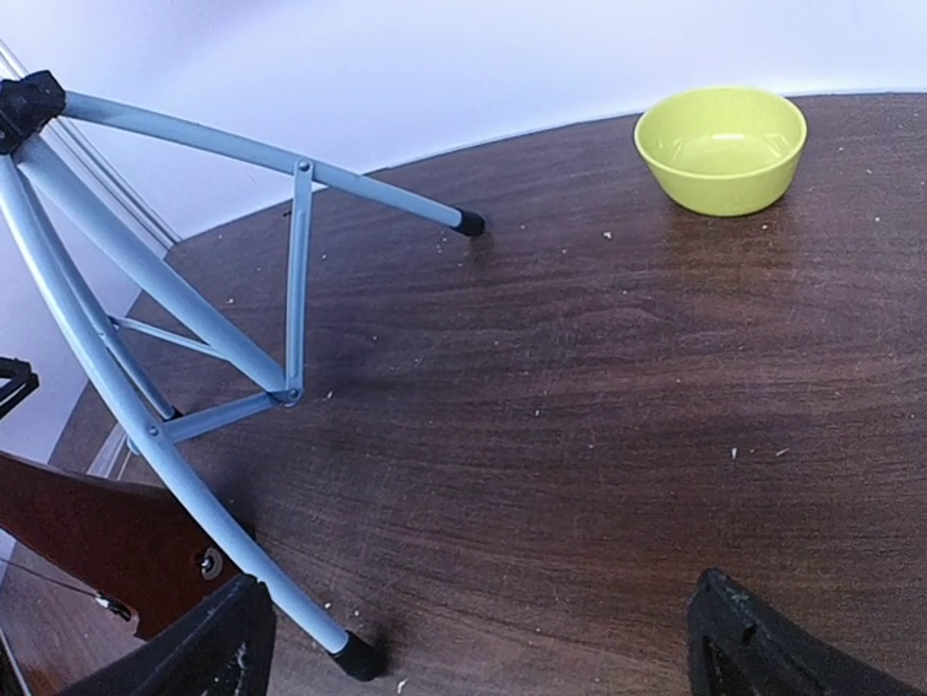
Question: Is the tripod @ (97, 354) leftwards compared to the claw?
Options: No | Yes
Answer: Yes

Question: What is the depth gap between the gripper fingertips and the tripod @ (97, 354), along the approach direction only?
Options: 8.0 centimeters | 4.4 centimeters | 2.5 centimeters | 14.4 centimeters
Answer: 8.0 centimeters

